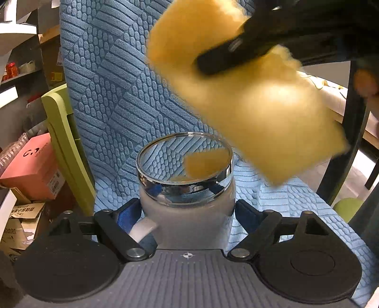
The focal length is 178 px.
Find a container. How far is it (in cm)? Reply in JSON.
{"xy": [187, 213], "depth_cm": 10.6}
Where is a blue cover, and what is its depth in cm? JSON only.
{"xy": [114, 83], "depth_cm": 22.4}
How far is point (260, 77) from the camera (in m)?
0.099
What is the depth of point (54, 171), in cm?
47.2
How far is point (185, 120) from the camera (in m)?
0.281
